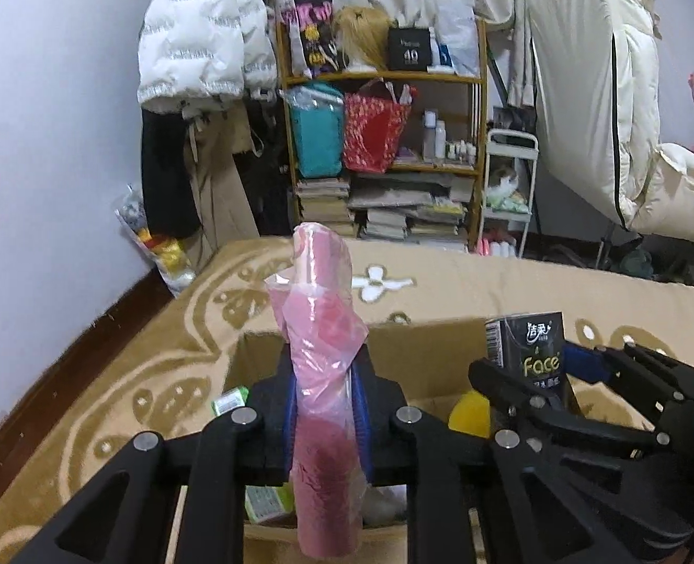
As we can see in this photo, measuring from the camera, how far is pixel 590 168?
643mm

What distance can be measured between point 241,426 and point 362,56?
3.813 ft

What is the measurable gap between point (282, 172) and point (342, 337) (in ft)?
3.859

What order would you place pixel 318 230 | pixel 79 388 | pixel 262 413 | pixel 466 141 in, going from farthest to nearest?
pixel 466 141 → pixel 79 388 → pixel 318 230 → pixel 262 413

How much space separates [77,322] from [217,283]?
806mm

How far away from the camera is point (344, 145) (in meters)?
1.001

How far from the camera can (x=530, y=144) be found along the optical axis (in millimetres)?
896

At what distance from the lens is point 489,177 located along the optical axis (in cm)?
110.3

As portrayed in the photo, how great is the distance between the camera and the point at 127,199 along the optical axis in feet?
3.066

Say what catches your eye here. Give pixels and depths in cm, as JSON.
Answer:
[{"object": "pink tissue pack", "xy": [325, 390], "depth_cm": 9.9}]

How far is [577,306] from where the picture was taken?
0.415m

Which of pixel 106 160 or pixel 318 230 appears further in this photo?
pixel 106 160

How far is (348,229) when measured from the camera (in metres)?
1.203

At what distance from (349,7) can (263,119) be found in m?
0.559

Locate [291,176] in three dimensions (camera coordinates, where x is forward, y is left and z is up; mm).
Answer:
(1118, 198, 383)

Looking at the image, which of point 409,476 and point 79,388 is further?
point 79,388

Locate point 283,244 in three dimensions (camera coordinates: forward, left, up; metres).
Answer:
(0.618, 0.123, 0.072)

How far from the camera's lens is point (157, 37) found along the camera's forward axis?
1.798 feet
